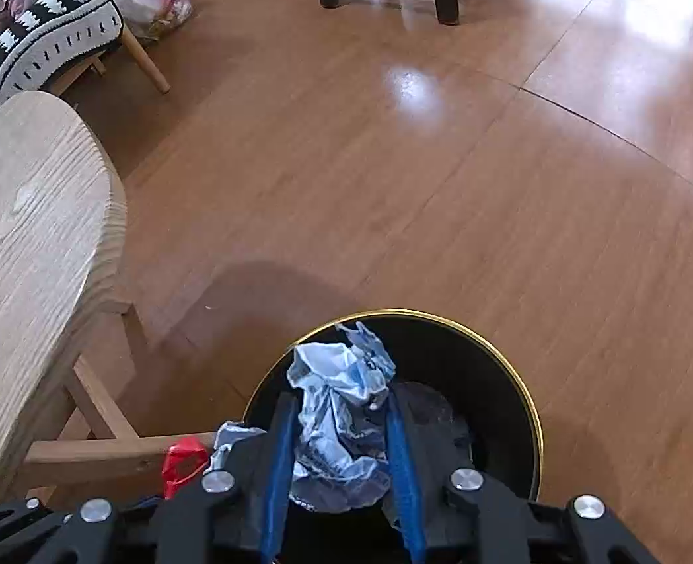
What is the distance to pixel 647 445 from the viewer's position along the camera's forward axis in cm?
44.1

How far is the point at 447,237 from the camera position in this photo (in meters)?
0.645

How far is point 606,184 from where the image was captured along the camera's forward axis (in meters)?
0.621

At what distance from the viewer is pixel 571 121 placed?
2.267 feet

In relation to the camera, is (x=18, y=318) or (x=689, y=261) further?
(x=689, y=261)

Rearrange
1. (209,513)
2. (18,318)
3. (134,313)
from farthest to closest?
(134,313) > (18,318) > (209,513)

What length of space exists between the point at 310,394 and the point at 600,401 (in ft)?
1.814

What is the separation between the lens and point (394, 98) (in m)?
0.804

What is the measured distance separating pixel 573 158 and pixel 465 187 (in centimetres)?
23.2

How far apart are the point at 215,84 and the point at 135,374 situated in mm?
783

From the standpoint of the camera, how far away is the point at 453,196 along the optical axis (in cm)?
67.4

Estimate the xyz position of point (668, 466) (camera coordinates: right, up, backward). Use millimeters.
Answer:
(489, -268, -417)

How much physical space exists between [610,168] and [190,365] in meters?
0.853

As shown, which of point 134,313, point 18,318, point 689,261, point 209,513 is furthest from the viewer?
point 134,313

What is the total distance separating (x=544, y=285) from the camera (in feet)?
1.887

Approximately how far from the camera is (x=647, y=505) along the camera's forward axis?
403 millimetres

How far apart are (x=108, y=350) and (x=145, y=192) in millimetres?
381

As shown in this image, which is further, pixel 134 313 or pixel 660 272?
pixel 134 313

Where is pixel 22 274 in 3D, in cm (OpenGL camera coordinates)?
(-19.9, 0.8, -18.9)

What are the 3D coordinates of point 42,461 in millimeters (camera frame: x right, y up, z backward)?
(-252, -145, -239)

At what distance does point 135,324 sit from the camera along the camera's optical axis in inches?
28.09

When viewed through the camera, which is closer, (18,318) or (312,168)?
(18,318)

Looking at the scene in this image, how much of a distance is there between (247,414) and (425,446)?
269mm
